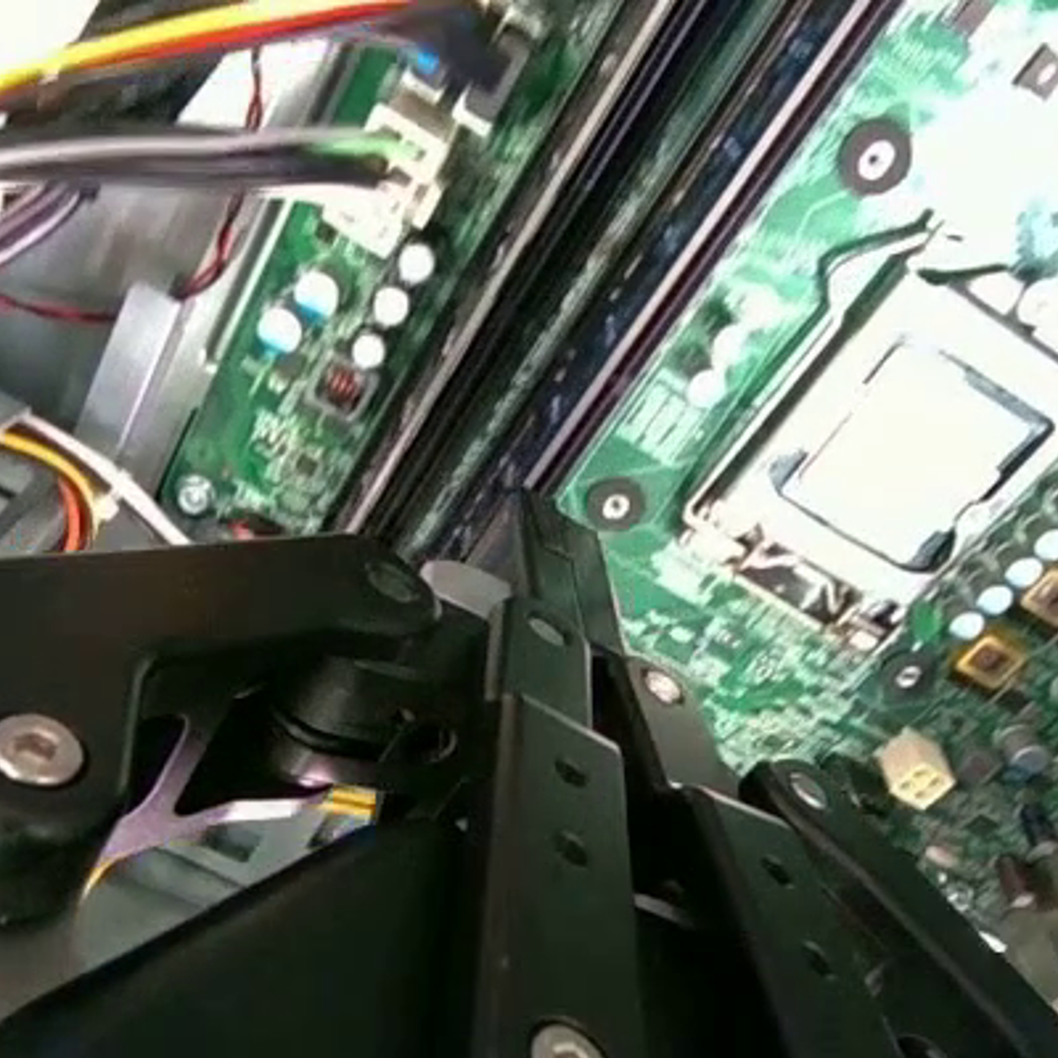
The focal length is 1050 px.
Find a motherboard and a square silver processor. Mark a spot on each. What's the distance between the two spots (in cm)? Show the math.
Motherboard: pixel (945, 490), depth ≈ 19.3 cm
Square silver processor: pixel (921, 411), depth ≈ 18.6 cm
Difference across the image ≈ 1.5 cm
Depth difference = 19.3 − 18.6 = 0.7 cm
Straight-line distance = √(difference across the image² + depth difference²) = √(1.5² + 0.7²) = 1.7 cm
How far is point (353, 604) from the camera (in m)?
0.11
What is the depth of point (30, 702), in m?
0.08
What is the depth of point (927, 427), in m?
0.19
